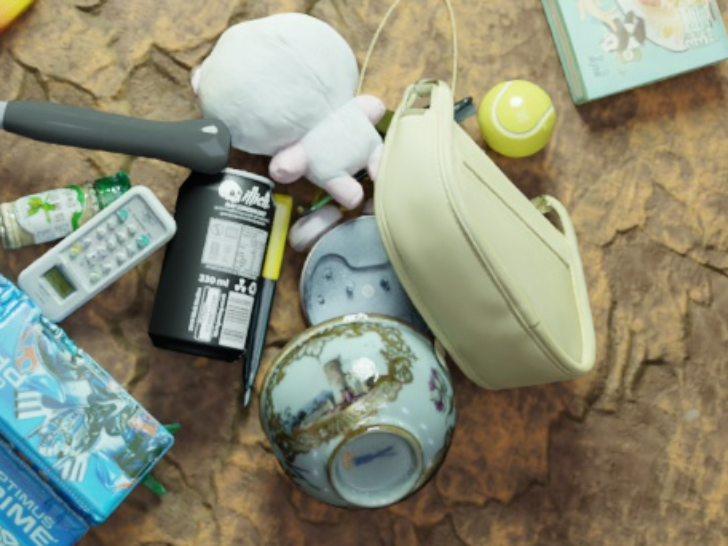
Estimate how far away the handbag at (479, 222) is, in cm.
116.8
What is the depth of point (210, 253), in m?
1.125
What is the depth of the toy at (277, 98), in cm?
118.3
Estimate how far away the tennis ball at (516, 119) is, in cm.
124.2
